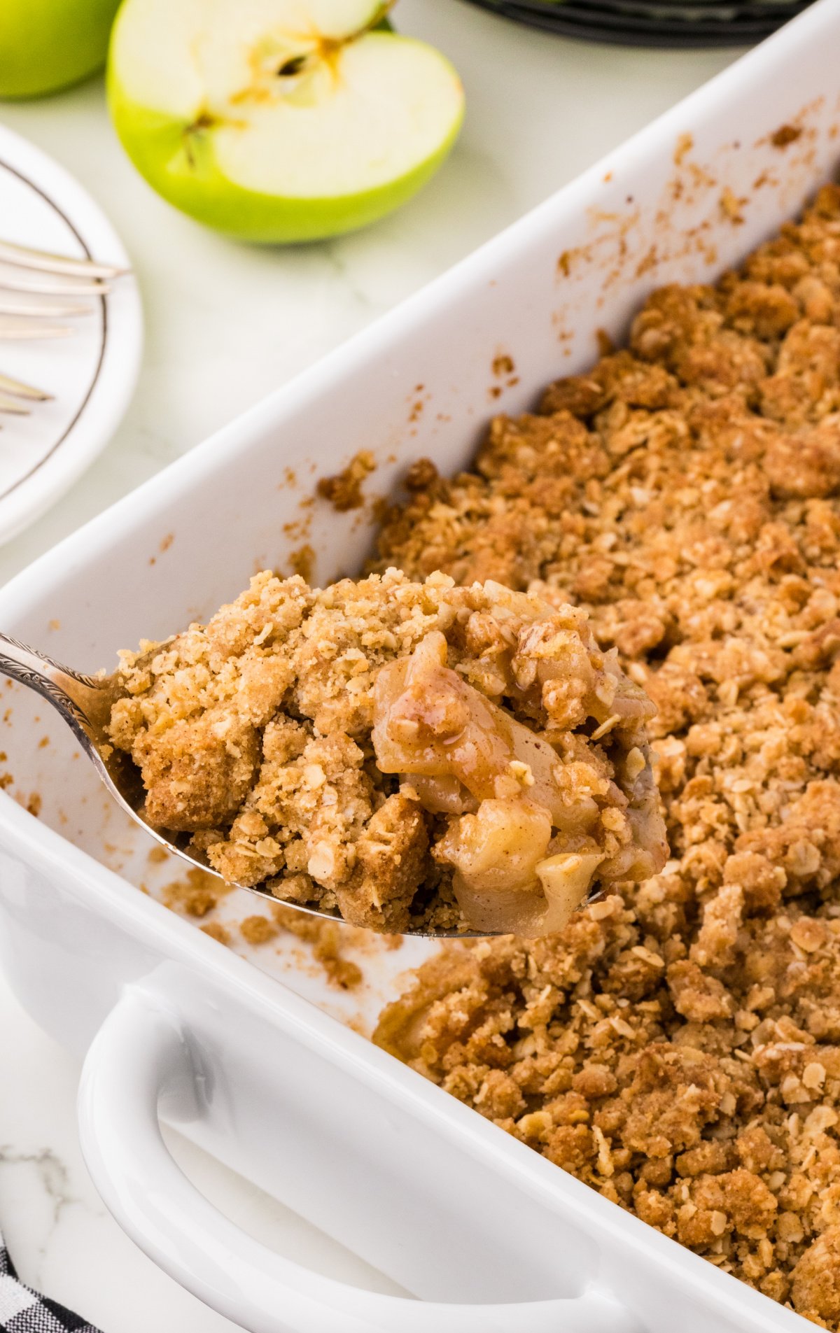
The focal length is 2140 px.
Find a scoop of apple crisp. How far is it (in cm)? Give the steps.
Pixel: (397, 753)
Opposite edges: (117, 705), (654, 793)
Size in pixels = sqrt((654 - 117)**2 + (793 - 705)**2) = 544 px
Real size ~ 9.0 cm
Depth = focal length * real size / size in pixels = 2140 * 9.0 / 544 = 35.4 cm
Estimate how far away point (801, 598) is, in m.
0.448
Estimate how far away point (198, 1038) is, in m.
0.351
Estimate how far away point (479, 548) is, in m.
0.453
